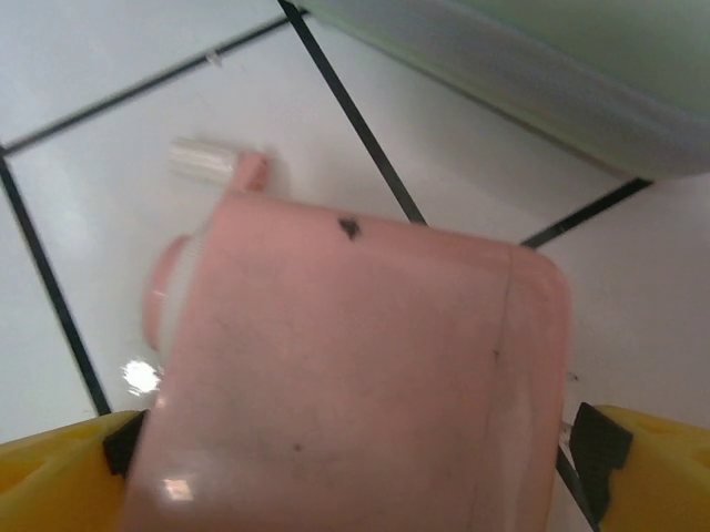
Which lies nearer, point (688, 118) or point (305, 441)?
point (305, 441)

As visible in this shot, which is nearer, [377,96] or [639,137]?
[639,137]

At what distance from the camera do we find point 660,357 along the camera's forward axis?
0.12 meters

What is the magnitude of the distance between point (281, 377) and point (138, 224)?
8.3cm

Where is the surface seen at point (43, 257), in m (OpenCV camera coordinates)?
(-0.089, -0.004, 0.125)

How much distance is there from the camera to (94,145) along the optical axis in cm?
13.1

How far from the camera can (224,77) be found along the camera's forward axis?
13.6 centimetres

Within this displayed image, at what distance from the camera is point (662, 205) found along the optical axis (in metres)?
0.13

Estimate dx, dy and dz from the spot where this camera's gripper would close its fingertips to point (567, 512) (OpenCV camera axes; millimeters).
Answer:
(53, 28, 18)

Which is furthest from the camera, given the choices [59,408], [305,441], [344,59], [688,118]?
[344,59]

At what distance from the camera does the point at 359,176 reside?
0.13 m

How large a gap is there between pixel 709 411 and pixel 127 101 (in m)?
0.19

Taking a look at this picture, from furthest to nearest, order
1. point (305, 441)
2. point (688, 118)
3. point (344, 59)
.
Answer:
point (344, 59), point (688, 118), point (305, 441)

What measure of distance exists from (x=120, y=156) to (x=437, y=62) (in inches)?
3.81

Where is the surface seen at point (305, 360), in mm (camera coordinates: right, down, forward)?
(-8, 14, 70)

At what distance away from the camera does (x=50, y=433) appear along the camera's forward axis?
0.259 ft

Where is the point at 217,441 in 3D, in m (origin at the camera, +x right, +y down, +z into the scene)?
(-0.021, 0.026, 0.066)

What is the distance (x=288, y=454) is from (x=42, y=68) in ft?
0.48

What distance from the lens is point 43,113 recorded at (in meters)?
0.13

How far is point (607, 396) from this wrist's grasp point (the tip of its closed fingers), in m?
0.07

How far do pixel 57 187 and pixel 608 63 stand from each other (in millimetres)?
149

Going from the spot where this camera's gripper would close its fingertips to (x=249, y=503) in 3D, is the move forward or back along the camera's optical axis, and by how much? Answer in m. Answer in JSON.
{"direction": "back", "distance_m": 0.028}

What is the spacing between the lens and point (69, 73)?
0.446ft

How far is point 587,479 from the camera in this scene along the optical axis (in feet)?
0.29

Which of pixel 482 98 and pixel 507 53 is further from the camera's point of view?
pixel 482 98

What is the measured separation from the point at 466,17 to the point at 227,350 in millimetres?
92

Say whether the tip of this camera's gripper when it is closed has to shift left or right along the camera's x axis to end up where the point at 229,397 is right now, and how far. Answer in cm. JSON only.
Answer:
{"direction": "left", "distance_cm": 2.2}
